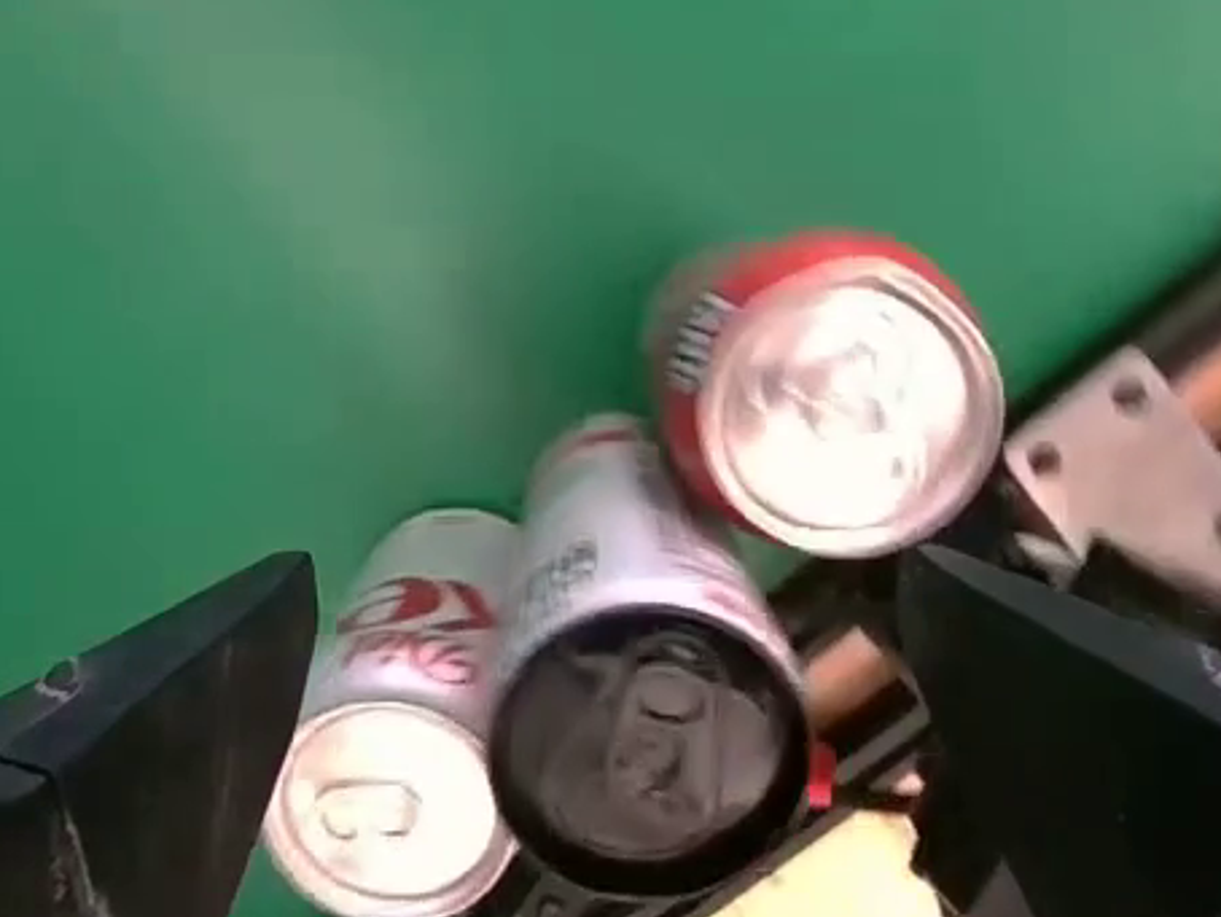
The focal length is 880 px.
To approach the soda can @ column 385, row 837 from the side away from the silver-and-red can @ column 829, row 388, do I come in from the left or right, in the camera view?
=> left
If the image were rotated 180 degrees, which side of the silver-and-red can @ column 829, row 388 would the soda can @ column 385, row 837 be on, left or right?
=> right
